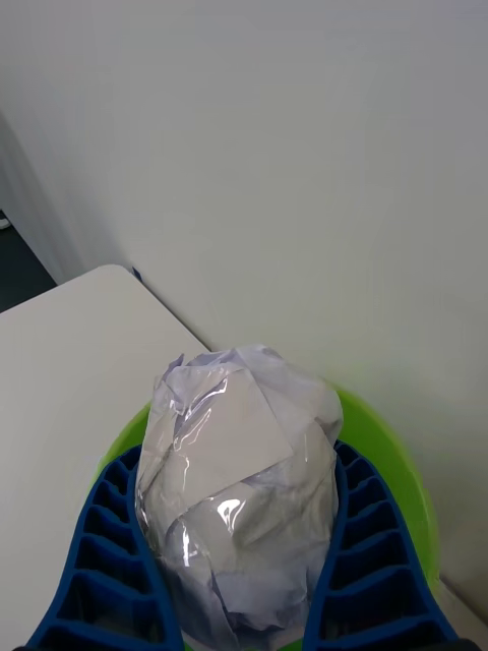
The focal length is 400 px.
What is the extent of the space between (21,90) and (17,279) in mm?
1519

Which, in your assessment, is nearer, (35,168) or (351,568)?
(351,568)

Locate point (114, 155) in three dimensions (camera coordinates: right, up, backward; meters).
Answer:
(-0.162, 0.224, -0.514)

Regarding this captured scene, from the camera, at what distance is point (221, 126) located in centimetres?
31.1

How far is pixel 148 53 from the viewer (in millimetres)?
341

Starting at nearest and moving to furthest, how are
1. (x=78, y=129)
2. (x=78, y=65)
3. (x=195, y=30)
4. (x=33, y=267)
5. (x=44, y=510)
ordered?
1. (x=195, y=30)
2. (x=44, y=510)
3. (x=78, y=65)
4. (x=78, y=129)
5. (x=33, y=267)

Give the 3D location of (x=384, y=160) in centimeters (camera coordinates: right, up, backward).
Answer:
(7.8, 9.1, -21.4)

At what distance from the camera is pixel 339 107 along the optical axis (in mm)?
221

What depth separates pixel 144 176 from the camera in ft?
1.547

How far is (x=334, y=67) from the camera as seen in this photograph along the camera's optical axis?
0.692 feet

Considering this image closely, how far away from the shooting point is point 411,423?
0.303m

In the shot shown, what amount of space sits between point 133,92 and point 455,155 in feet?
1.093

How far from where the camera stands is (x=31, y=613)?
0.349 metres

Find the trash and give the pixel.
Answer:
[238,479]

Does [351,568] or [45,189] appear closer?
[351,568]

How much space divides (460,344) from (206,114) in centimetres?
25.4

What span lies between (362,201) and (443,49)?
0.277ft

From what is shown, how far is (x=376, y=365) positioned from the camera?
303 millimetres
